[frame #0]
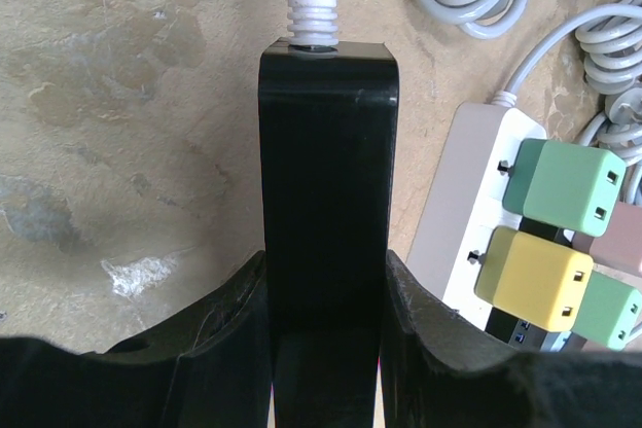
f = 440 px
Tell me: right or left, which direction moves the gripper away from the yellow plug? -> left
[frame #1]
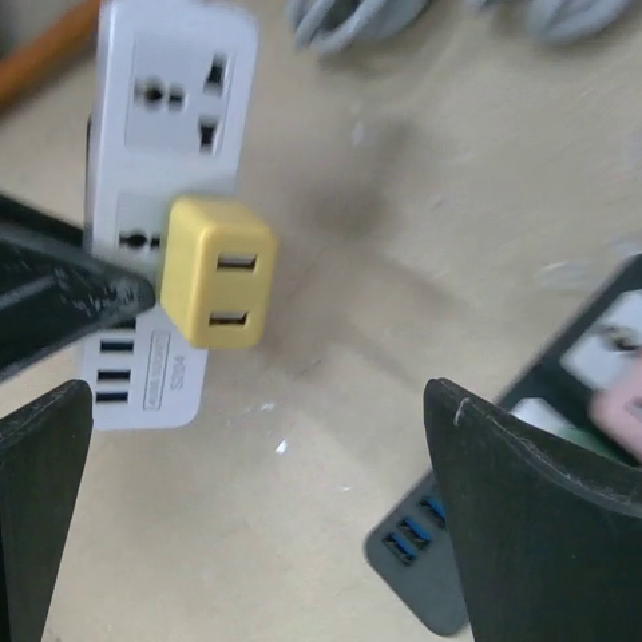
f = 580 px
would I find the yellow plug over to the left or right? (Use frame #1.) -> left
